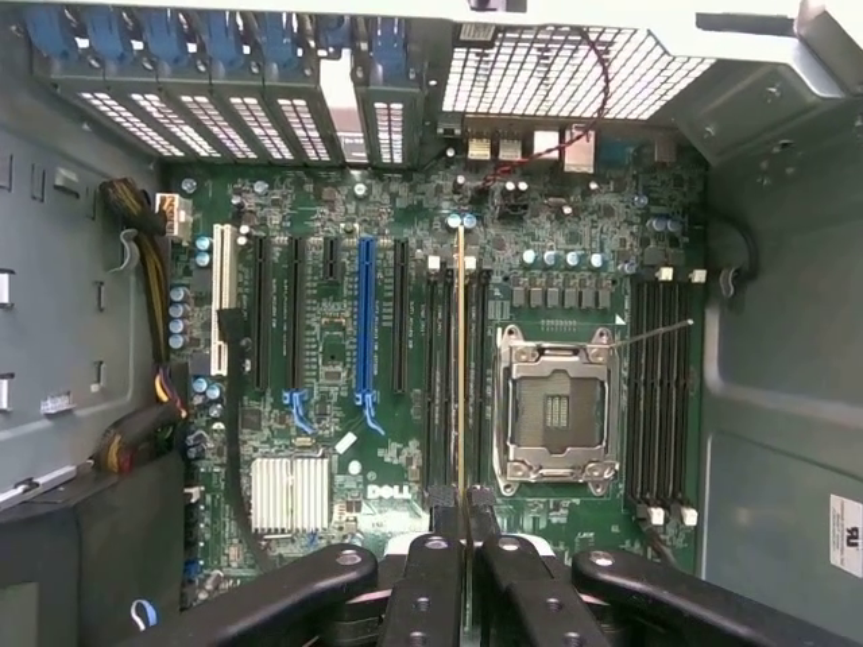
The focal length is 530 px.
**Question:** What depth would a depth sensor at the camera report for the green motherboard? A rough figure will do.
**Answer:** about 315 mm

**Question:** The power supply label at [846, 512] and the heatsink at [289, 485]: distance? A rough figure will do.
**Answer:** about 272 mm

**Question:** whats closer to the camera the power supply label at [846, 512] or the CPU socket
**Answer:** the power supply label

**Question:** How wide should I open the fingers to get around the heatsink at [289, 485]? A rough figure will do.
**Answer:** about 44 mm

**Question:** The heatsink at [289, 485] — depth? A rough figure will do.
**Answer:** about 308 mm

